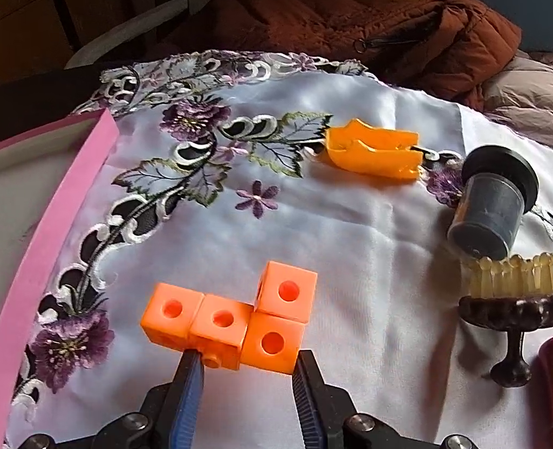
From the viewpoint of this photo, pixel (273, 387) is 13.7 cm away.
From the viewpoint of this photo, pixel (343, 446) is 6.6 cm away.
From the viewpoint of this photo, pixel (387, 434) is 6.6 cm away.
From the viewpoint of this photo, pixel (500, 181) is 16.5 cm away.
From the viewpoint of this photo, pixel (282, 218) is 19.8 cm away.
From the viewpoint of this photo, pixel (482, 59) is 41.3 cm away.
